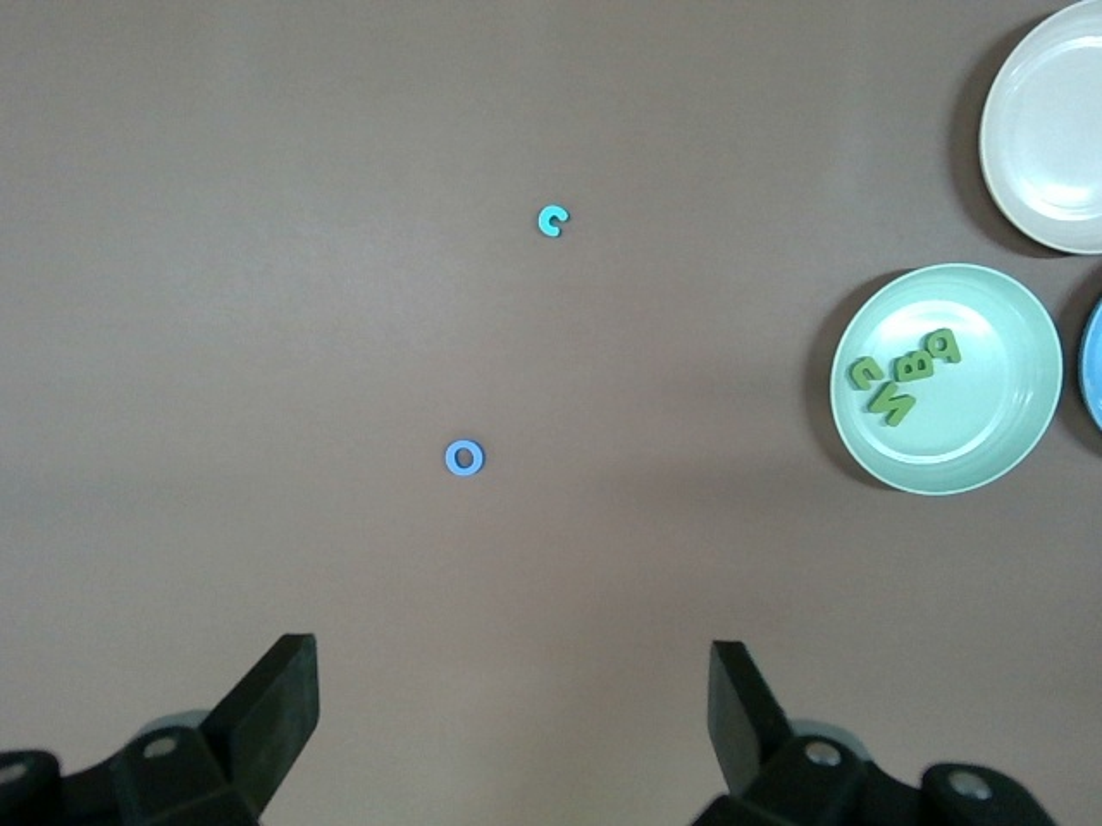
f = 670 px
The green plate at [947, 374] measures 20 cm across.
Straight-line distance, the small green letter at [866, 370] to the small turquoise C-shaped letter at [553, 214]: 30 cm.
